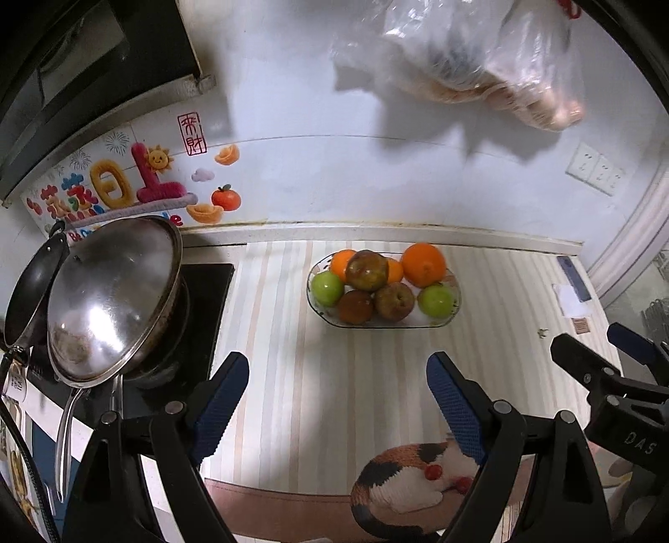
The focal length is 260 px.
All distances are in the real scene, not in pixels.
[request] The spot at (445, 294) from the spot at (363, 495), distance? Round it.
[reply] 34 centimeters
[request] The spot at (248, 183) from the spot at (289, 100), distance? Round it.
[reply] 18 centimeters
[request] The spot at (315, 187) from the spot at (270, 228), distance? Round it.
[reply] 13 centimeters
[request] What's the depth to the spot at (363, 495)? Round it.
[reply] 27 centimeters
